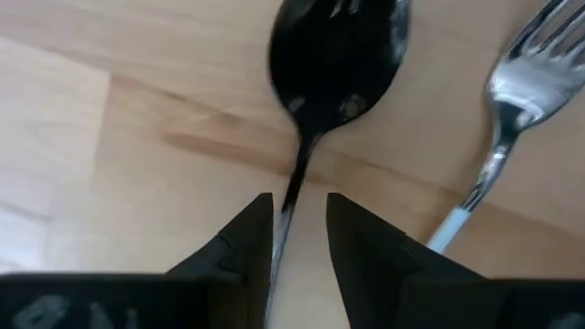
Between the fork at (520, 81) and the image centre, which has the smaller pixel x-coordinate, the object or the centre?
The centre
With x set to the spoon at (340, 46)'s center column, would img[:, :x] contain the fork at (520, 81)'s center?
No
